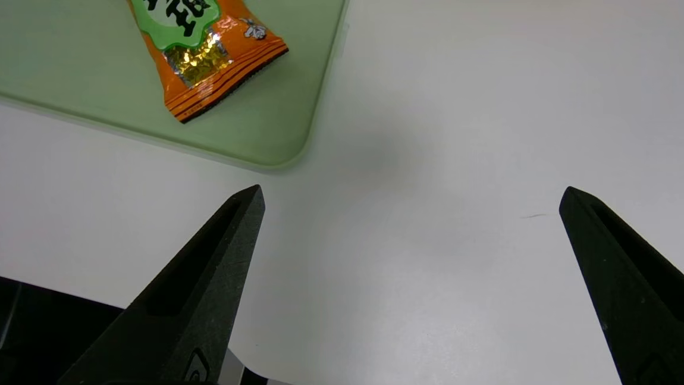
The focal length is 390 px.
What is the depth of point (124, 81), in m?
0.326
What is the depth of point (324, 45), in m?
0.330
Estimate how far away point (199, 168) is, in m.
0.326
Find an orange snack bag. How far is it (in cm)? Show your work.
Location: (212, 45)
Edge pixels: (154, 61), (260, 23)
Span in the image = √((260 - 154)² + (61 - 23)²) = 113 px
True span ≈ 8.7 cm
Depth = focal length · true span / span in the image = 390 · 8.7 / 113 = 30.0 cm
